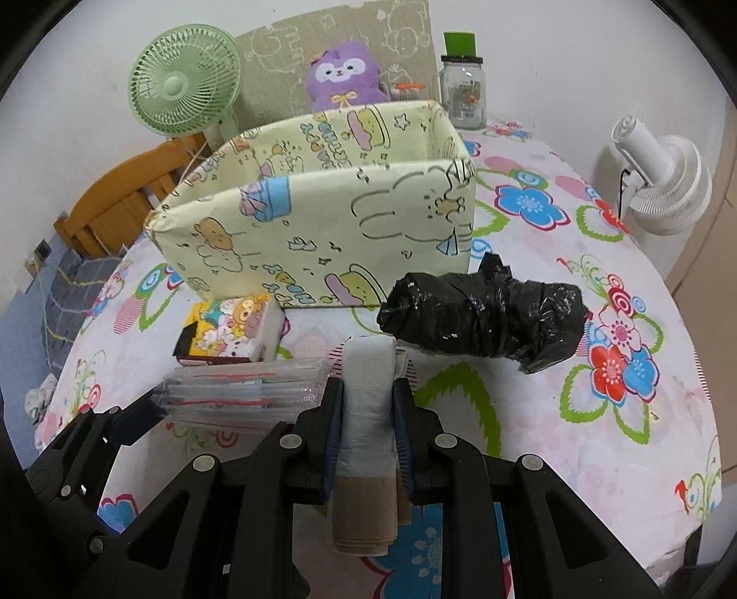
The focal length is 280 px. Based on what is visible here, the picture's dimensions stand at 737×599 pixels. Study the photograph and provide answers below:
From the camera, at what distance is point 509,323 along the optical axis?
12.8 cm

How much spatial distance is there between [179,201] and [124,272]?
0.277 metres

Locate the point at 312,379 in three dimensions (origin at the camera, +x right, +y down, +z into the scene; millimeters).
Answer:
(-24, 29, 124)

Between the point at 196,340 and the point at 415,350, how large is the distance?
143mm

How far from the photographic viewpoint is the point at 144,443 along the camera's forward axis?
0.149 meters

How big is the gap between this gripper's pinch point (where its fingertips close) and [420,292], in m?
0.053

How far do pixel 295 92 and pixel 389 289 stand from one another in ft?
1.895

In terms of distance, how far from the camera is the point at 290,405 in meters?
0.120

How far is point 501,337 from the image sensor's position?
0.437 ft

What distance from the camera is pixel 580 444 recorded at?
110mm

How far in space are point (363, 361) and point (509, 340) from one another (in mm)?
76

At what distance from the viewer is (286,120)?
212 millimetres

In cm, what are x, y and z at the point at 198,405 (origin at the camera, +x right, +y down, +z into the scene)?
(-8.8, 4.7, 12.5)

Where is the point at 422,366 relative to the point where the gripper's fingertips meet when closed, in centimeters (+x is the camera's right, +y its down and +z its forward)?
(3.1, -0.8, 2.8)

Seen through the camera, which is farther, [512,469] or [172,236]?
[172,236]

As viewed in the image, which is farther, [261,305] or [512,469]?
[261,305]

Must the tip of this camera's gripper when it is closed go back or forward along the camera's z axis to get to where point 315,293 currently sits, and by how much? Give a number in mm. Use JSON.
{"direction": "forward", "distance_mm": 47}

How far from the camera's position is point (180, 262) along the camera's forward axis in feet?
0.515

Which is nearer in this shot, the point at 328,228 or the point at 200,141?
the point at 328,228

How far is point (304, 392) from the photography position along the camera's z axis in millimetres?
121

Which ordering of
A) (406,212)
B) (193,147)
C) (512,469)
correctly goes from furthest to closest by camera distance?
(193,147)
(406,212)
(512,469)

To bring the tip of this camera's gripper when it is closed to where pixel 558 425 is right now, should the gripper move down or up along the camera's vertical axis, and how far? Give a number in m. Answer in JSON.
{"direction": "down", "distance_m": 0.023}

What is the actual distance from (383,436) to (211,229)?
13.5 cm

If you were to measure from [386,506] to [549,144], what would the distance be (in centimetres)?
76.4

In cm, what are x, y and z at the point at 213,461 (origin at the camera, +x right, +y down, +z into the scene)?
(-4.3, 4.2, 6.5)

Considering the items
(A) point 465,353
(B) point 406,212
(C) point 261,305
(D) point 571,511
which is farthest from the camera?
(C) point 261,305

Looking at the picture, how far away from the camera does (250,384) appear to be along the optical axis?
0.411 ft
